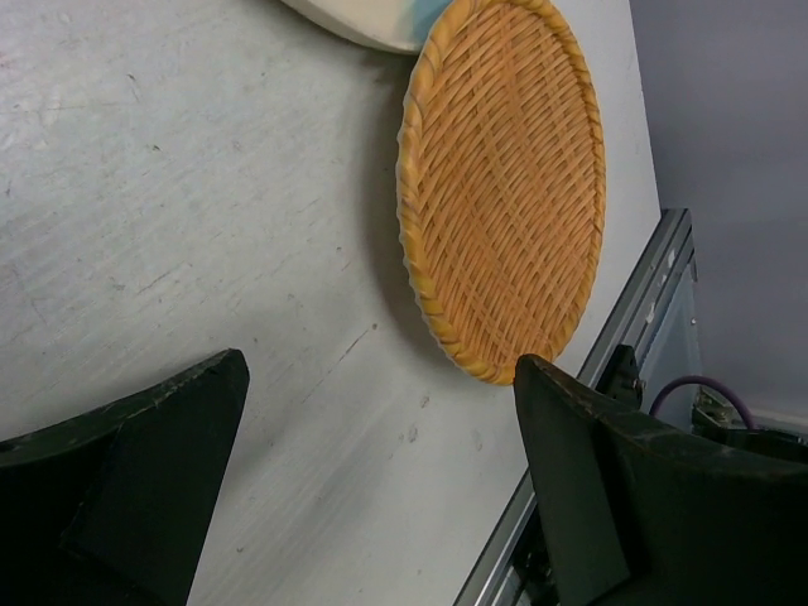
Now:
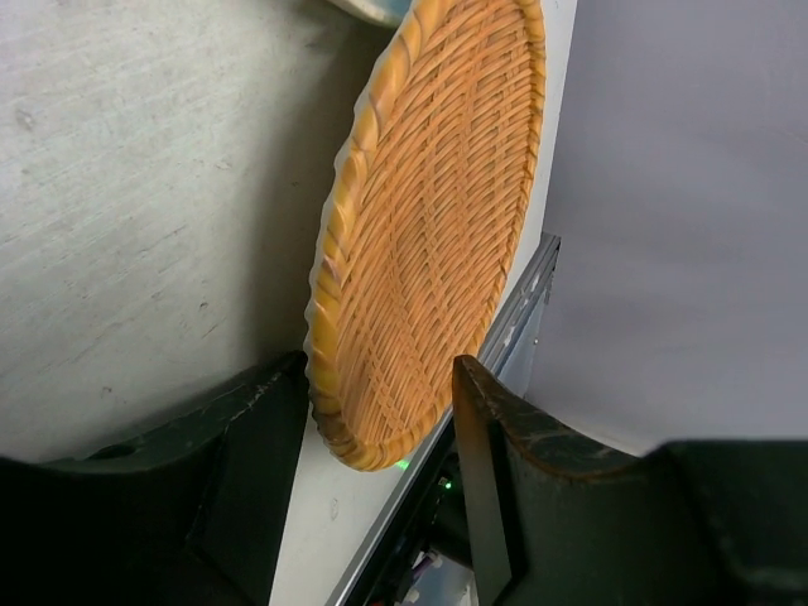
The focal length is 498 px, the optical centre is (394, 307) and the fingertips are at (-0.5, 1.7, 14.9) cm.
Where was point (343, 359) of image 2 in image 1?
[440, 284]
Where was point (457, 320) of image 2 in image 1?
[558, 274]
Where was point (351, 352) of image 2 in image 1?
[448, 283]
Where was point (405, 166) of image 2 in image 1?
[465, 145]
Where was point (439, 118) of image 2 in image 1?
[487, 107]
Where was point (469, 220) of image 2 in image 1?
[546, 187]
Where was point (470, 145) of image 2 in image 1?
[527, 125]
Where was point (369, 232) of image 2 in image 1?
[443, 192]
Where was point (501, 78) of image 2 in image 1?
[539, 68]
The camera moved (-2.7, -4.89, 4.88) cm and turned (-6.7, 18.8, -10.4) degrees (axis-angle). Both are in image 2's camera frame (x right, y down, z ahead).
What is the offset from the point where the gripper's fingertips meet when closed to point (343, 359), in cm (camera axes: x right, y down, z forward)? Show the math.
In image 1: (440, 284)
Lens distortion: small
With the camera's turn undone = (440, 284) rotated by (6.7, -18.8, 10.4) degrees = (284, 217)
Shift in y = 217 - 359 = -142 px
Pixels from centre = 217 - 307 = -90 px
Depth = (focal length * move down - pixels from centre * move ahead) / shift = (498 * (-4.89) - (-90) * 4.88) / (-142) = (-2435.22 - (-439.2)) / (-142) = -1996.02 / (-142) = 14.1 cm
Right of the camera = (x - centre x) * depth / focal length = (343 - 394) * 14.1 / 498 = -1.4 cm
Down from the camera = (y - centre y) * depth / focal length = (359 - 307) * 14.1 / 498 = 1.5 cm
Offset = (right, down, depth) - fingertips = (-1.4, 1.5, 14.1) - (-0.5, 1.7, 14.9) = (-0.9, -0.2, -0.8) cm
Between the fingers? yes
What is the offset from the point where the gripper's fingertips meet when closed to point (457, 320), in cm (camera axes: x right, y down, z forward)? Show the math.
In image 1: (558, 274)
Lens distortion: small
With the camera's turn undone = (558, 274) rotated by (6.7, -18.8, 10.4) degrees = (399, 232)
Shift in y = 232 - 320 = -88 px
Pixels from centre = 232 - 307 = -75 px
Depth = (focal length * move down - pixels from centre * move ahead) / shift = (498 * (-4.89) - (-75) * 4.88) / (-88) = (-2435.22 - (-366)) / (-88) = -2069.22 / (-88) = 23.5 cm
Right of the camera = (x - centre x) * depth / focal length = (457 - 394) * 23.5 / 498 = 3.0 cm
Down from the camera = (y - centre y) * depth / focal length = (320 - 307) * 23.5 / 498 = 0.6 cm
Offset = (right, down, depth) - fingertips = (3.0, 0.6, 23.5) - (-0.5, 1.7, 14.9) = (3.5, -1.1, 8.6) cm
Between the fingers? no
